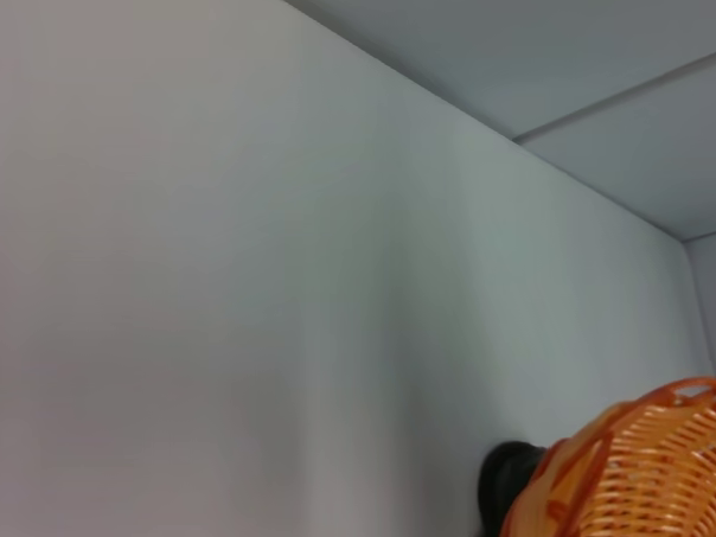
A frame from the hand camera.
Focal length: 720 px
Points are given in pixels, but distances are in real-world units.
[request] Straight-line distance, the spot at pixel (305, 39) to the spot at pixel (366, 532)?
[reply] About 260 mm.
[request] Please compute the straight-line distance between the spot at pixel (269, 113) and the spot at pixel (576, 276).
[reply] About 313 mm.
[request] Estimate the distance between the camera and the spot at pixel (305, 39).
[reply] About 401 mm.
